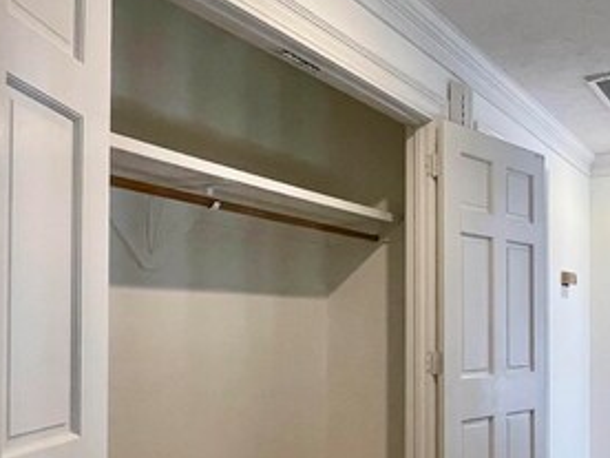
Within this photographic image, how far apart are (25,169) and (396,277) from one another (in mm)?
2132

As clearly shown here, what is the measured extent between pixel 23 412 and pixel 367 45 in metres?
1.71

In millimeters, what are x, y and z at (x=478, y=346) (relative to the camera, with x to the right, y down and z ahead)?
(742, 498, 2686)

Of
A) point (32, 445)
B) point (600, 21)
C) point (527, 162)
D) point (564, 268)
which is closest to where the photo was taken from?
point (32, 445)

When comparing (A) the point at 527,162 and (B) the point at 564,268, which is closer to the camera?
(A) the point at 527,162

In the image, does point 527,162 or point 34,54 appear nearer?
point 34,54

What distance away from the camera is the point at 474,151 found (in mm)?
2778

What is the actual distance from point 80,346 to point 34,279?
168 millimetres

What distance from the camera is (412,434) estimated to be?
2.56 meters

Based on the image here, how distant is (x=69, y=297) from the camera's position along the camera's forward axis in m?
1.26

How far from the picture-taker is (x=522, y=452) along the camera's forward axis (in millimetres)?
2828

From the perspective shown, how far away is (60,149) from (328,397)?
2225 millimetres

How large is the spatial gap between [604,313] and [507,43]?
226cm

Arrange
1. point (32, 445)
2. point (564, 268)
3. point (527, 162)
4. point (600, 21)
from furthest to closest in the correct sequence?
point (564, 268) → point (527, 162) → point (600, 21) → point (32, 445)

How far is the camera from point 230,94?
292 centimetres

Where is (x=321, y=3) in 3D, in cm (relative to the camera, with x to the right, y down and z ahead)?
(7, -69, 220)

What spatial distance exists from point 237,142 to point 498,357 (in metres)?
1.43

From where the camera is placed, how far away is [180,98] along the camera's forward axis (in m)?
2.72

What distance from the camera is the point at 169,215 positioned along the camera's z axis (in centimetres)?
259

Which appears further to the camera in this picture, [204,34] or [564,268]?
[564,268]

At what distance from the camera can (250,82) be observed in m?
3.01

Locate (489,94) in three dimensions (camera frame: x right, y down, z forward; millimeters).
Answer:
(903, -644, 3175)

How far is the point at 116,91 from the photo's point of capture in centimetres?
251
